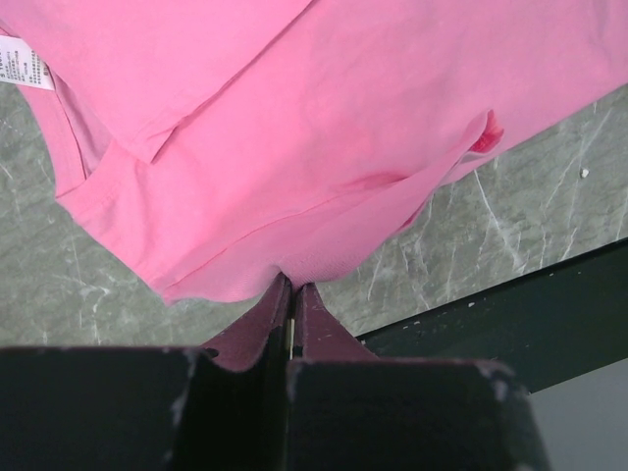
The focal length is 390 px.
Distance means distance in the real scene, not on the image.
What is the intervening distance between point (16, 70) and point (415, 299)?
1.166 feet

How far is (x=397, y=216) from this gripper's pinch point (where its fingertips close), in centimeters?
6.5

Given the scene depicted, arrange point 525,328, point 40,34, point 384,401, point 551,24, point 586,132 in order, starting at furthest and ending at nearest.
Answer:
1. point 525,328
2. point 586,132
3. point 551,24
4. point 40,34
5. point 384,401

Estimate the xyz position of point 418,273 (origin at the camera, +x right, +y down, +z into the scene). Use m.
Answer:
(0.093, 0.031, 0.337)

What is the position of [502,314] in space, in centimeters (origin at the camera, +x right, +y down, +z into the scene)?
(17.6, 7.1, 35.3)

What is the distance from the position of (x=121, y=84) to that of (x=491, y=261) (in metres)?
0.33

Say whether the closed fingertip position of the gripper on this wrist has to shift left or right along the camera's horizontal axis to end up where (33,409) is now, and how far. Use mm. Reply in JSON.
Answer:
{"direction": "left", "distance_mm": 17}

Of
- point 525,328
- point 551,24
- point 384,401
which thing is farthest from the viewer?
point 525,328

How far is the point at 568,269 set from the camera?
0.35 meters

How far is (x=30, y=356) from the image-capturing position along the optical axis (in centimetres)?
3.4

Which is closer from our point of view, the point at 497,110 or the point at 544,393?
the point at 497,110

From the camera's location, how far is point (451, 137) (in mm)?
309

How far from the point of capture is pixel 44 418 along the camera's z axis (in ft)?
0.10

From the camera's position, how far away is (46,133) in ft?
0.92

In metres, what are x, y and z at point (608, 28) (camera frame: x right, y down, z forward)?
(0.232, -0.164, 0.299)

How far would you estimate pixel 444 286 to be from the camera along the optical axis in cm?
34.3

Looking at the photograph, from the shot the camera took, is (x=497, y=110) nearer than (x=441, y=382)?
No

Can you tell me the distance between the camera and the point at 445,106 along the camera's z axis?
0.992 ft

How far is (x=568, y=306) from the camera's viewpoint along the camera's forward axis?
35.6 centimetres

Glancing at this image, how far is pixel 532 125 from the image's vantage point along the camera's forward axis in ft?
1.02

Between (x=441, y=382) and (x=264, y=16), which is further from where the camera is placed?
(x=264, y=16)

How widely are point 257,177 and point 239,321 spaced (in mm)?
221

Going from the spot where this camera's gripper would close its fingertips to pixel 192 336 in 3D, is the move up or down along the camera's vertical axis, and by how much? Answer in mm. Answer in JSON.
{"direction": "down", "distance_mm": 68}

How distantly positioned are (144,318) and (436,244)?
258mm

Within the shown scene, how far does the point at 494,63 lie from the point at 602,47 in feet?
0.30

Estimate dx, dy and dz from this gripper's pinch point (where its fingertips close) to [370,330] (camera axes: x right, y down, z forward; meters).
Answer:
(0.058, 0.065, 0.197)

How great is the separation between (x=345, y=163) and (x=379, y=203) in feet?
0.42
